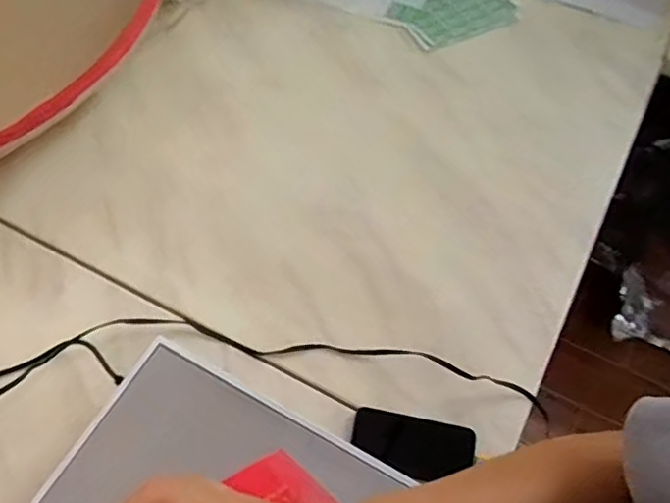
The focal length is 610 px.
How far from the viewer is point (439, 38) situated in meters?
1.087

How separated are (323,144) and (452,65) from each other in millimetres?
292

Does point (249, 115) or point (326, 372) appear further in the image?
point (249, 115)

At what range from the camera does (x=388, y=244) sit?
856 mm

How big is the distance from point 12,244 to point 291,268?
1.295ft

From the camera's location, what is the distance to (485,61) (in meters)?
1.046

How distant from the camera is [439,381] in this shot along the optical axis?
73.4cm

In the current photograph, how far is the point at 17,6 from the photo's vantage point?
111.5 cm

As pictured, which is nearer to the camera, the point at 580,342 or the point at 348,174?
the point at 348,174

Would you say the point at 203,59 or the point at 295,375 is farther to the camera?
the point at 203,59

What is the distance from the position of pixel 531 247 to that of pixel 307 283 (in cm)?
31.3

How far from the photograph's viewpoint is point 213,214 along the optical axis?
0.865 metres

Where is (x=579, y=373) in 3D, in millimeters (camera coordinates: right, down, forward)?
(649, 325, 1622)

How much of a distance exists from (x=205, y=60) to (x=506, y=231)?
1.833 feet

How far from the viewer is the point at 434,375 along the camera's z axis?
73.6 cm

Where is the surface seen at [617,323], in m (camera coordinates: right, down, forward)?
(0.718, 0.183, 1.552)

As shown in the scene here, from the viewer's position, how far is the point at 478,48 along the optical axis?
3.437 ft

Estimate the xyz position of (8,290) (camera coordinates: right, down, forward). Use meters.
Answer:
(-0.439, 0.052, 0.820)

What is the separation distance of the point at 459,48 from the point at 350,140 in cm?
28.2

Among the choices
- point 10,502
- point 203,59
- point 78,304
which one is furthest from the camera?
point 203,59

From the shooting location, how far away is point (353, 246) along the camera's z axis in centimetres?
86.1

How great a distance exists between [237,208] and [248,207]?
0.051 ft

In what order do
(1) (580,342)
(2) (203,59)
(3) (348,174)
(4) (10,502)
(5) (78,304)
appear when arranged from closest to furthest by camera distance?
1. (4) (10,502)
2. (5) (78,304)
3. (3) (348,174)
4. (2) (203,59)
5. (1) (580,342)
